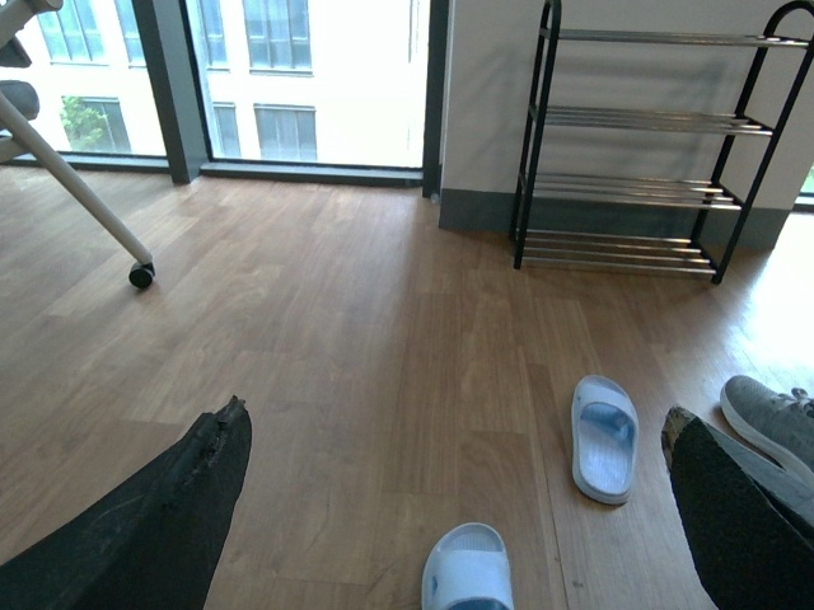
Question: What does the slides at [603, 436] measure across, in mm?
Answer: 91 mm

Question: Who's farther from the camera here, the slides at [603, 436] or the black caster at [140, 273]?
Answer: The black caster

